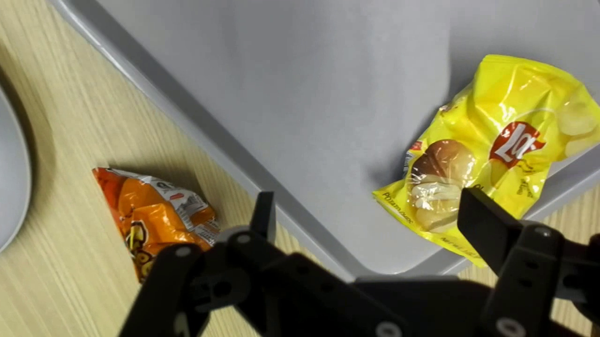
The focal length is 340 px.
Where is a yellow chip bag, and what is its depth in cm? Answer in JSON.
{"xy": [517, 123], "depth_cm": 23.5}
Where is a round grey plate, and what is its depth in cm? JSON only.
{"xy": [15, 165], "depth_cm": 27.8}
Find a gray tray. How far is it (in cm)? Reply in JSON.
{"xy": [321, 77], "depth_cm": 26.1}
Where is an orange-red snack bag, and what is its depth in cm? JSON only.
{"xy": [163, 216], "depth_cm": 24.6}
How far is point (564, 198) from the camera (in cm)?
28.6
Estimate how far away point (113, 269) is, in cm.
32.8
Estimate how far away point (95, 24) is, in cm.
23.5
